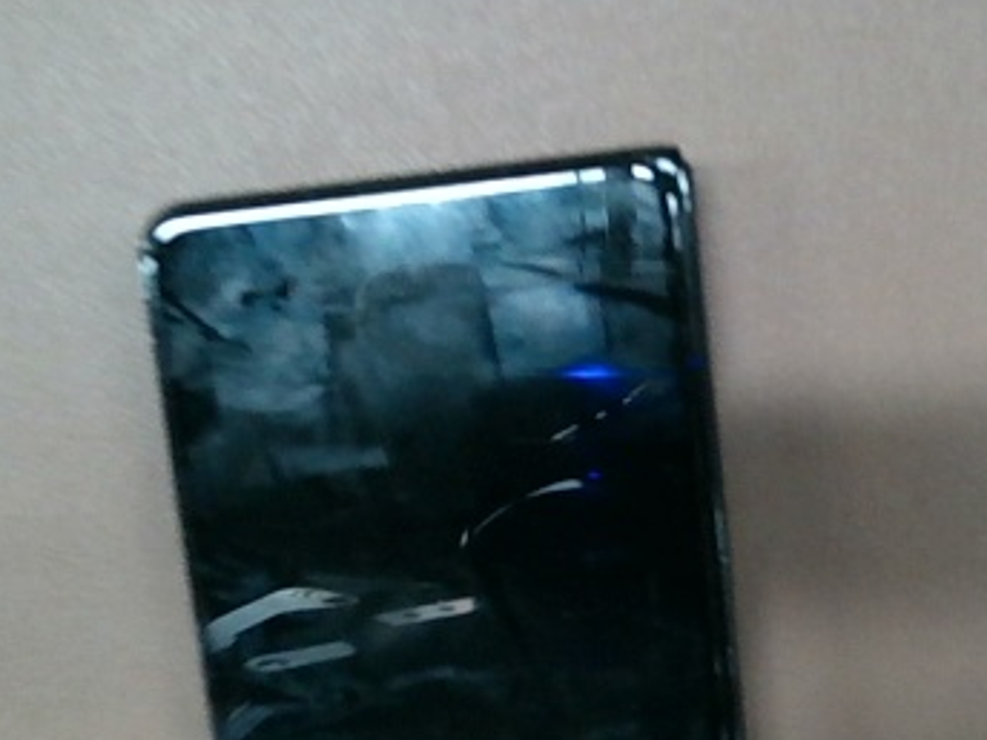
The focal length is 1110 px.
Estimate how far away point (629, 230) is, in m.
0.14
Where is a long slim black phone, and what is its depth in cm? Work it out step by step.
Pixel: (443, 388)
Edge pixels: (208, 681), (731, 632)
Span in the image = √((731 - 208)² + (681 - 632)²) = 525 px
Physical span ≈ 7.1 cm
Depth = focal length × physical span / span in the image = 1110 × 7.1 / 525 = 15.0 cm
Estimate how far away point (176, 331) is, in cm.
14.3
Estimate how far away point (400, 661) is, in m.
0.15
